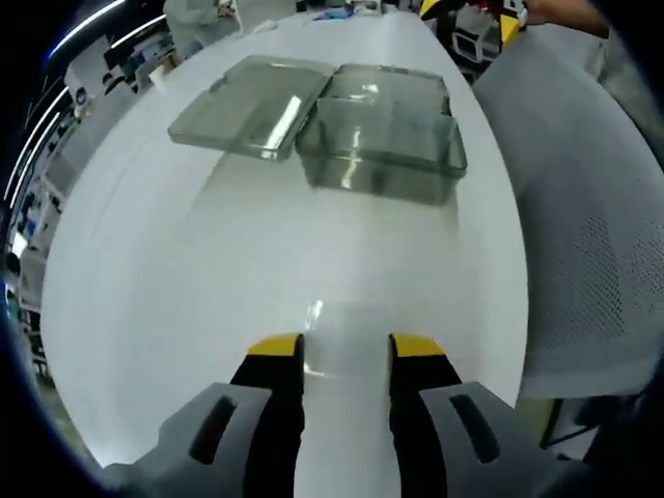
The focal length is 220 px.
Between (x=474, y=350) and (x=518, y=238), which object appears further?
(x=518, y=238)

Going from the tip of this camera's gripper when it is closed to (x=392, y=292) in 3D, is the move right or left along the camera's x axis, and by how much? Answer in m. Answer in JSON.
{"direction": "right", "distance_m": 0.037}

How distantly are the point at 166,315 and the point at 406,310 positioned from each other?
19.5 centimetres

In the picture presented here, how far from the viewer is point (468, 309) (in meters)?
0.131

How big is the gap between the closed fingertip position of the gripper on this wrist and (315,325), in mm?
18

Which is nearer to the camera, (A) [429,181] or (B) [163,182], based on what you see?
(A) [429,181]

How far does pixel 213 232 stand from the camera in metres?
0.167

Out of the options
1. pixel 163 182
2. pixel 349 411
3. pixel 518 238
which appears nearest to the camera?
pixel 349 411

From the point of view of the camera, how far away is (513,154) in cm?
20.0

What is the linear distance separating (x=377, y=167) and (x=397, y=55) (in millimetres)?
385

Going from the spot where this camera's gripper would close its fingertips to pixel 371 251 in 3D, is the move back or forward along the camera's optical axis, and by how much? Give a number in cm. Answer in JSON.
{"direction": "forward", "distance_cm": 2.9}

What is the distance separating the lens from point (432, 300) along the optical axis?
13.6 cm

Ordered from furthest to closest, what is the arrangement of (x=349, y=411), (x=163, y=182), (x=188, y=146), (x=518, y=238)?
1. (x=188, y=146)
2. (x=163, y=182)
3. (x=518, y=238)
4. (x=349, y=411)

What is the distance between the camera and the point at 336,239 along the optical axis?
158 millimetres

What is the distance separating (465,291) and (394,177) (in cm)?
9.4

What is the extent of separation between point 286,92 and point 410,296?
21.4 cm

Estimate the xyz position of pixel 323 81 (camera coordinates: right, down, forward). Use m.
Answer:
(-0.020, -0.176, 0.196)

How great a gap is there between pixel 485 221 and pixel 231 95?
0.263 m

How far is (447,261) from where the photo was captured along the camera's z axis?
0.147m

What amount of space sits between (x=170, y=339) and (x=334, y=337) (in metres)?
0.141

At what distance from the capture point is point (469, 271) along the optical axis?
142mm

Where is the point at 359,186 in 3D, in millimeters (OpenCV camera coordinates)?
(14, -41, 162)

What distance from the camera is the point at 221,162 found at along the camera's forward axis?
0.668 ft

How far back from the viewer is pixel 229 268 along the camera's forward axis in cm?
15.4

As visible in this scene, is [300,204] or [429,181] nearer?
[429,181]

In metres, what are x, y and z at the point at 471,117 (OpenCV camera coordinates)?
(0.171, -0.162, 0.219)

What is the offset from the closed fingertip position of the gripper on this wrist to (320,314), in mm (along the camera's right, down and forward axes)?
(-11, -3, 13)
